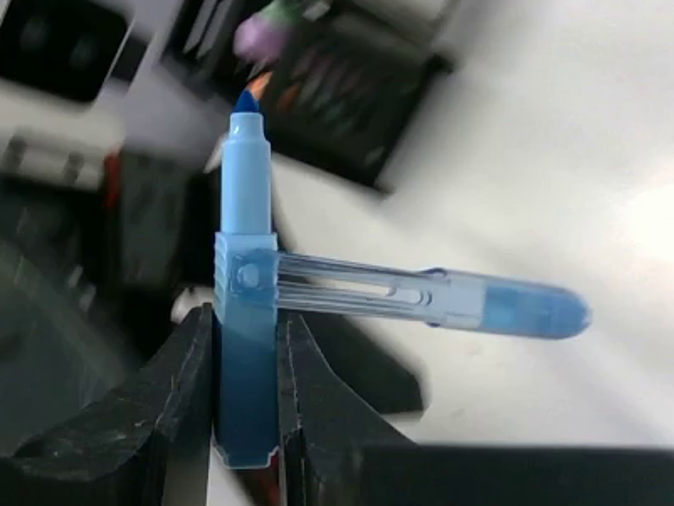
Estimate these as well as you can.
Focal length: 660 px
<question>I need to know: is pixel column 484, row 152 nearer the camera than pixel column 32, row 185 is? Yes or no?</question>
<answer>no</answer>
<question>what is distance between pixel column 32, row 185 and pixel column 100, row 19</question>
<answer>I'd say 64 millimeters.</answer>
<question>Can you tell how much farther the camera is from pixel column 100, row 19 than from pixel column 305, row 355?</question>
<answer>Pixel column 100, row 19 is farther by 105 millimeters.</answer>
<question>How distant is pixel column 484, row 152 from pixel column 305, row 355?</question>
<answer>They're about 345 millimeters apart.</answer>
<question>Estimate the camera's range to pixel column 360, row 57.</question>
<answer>Maybe 432 millimeters.</answer>
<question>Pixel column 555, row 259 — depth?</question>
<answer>It's 383 millimeters away.</answer>
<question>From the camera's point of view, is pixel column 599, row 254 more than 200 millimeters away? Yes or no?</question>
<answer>yes</answer>
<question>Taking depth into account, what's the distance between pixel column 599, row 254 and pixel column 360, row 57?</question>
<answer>They're about 191 millimeters apart.</answer>
